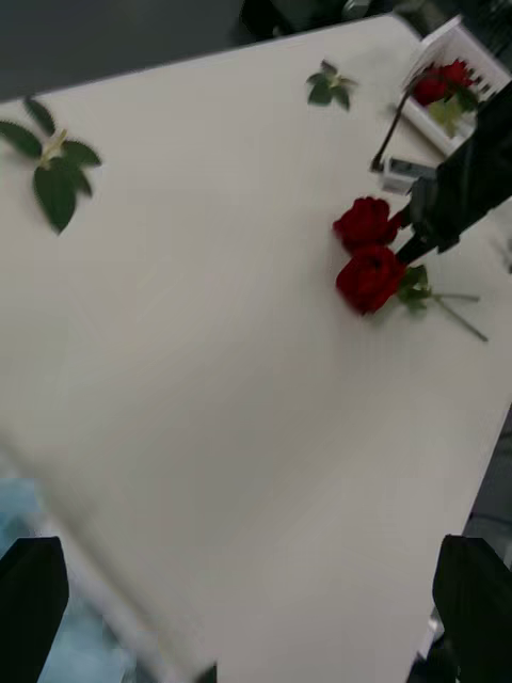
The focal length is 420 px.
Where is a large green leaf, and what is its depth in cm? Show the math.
Position in the image: (36, 110)
Edges: (27, 98), (55, 131)
Size in pixels = sqrt((55 - 27)^2 + (131 - 98)^2) = 43 px
True size ≈ 5.1 cm
Depth = focal length * true size / size in pixels = 420 * 5.1 / 43 = 49.8 cm
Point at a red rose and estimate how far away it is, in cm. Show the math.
Position in the image: (370, 279)
Edges: (347, 300), (393, 254)
Size in pixels = sqrt((393 - 347)^2 + (300 - 254)^2) = 65 px
True size ≈ 8.0 cm
Depth = focal length * true size / size in pixels = 420 * 8.0 / 65 = 51.7 cm
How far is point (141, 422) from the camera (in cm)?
39.0
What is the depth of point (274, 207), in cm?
58.7
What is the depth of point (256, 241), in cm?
54.7
